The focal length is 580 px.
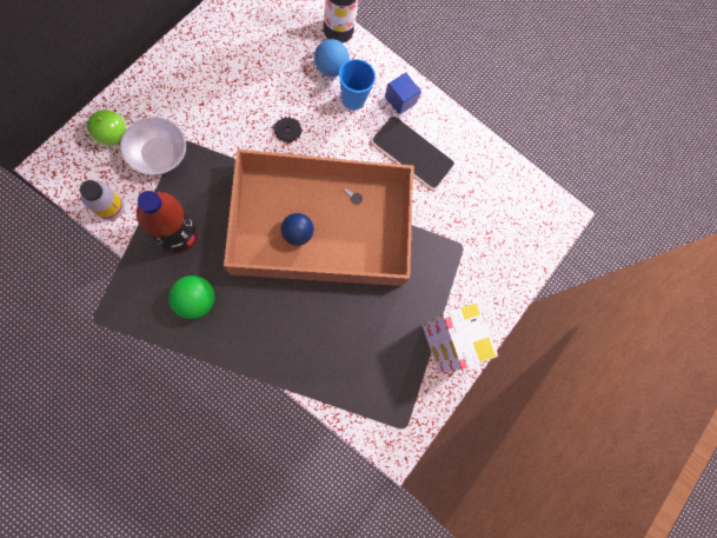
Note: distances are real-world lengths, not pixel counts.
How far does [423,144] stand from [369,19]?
1.227 meters

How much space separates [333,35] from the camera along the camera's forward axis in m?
1.105

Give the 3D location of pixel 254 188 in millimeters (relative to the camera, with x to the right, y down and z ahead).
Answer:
(-183, -142, 1051)

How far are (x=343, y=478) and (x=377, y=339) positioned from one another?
93.4 cm

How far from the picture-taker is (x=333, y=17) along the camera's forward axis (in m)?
1.049

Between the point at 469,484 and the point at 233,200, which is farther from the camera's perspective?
the point at 469,484

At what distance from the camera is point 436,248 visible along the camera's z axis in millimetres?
1062

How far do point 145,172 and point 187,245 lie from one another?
143 millimetres

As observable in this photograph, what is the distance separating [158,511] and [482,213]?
1.306 m

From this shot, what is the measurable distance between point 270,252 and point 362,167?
21.8cm

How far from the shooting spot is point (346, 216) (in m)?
1.056

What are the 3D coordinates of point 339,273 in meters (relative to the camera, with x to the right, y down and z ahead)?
(-0.030, 0.008, 0.961)

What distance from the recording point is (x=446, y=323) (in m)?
0.871

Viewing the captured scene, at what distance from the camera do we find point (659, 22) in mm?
2230

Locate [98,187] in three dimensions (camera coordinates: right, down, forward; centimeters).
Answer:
(-40.1, -12.6, 93.3)

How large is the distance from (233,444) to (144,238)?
0.962 m

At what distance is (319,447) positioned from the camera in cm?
181.0

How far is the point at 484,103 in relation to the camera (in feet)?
6.853

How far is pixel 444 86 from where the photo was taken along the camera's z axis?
6.847 ft

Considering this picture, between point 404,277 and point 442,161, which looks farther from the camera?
point 442,161
